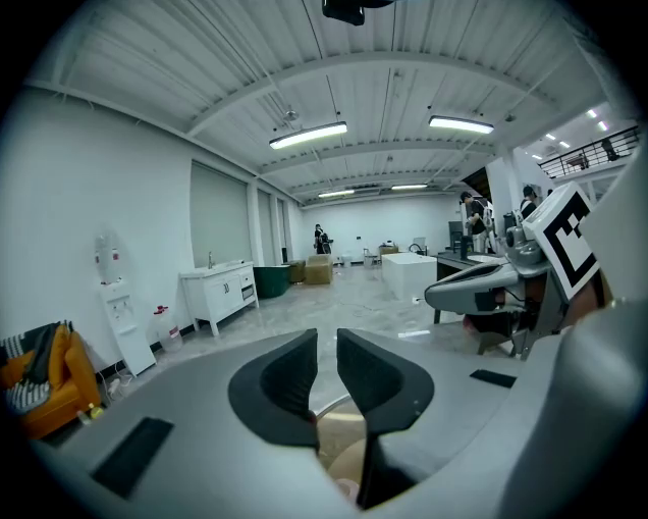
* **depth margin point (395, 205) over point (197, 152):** 3.1 m.
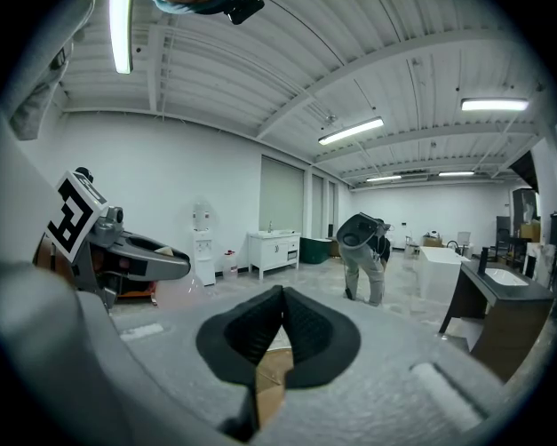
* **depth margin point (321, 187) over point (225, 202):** 2.3 m.
